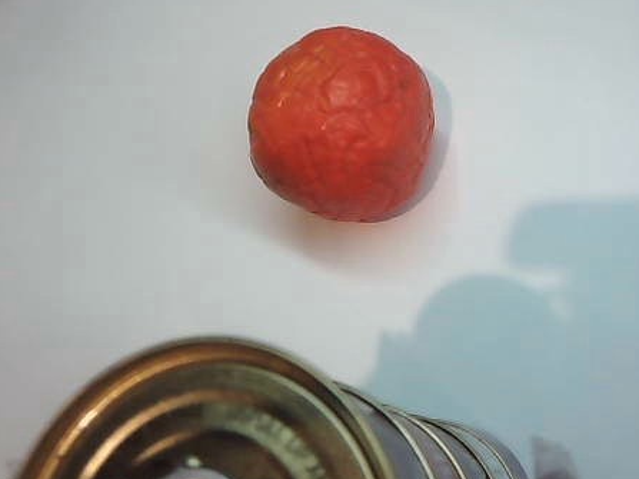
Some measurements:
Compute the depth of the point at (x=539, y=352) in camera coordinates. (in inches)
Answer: around 9.4 in
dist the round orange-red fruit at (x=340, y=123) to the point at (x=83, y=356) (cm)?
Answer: around 18.6 cm
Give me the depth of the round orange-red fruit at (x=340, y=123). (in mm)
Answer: around 223 mm
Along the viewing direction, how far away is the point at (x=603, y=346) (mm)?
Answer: around 229 mm
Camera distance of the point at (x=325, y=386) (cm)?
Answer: around 8.3 cm
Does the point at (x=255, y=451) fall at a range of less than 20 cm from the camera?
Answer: yes
